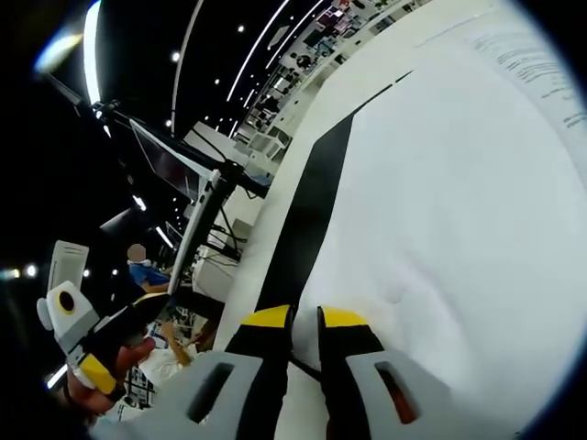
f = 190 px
(1) Please compare the black cover at 307,230 and pixel 246,93 and say which is nearer to the camera.
a: pixel 246,93 b: the black cover at 307,230
Solution: b
(2) Identify the one closer to the camera: pixel 310,172 or the sheet at 440,203.
a: pixel 310,172 b: the sheet at 440,203
Solution: b
(3) Looking at this photo, what's the depth of pixel 226,131?
a: 463 cm b: 2214 cm c: 1012 cm d: 211 cm
Solution: a
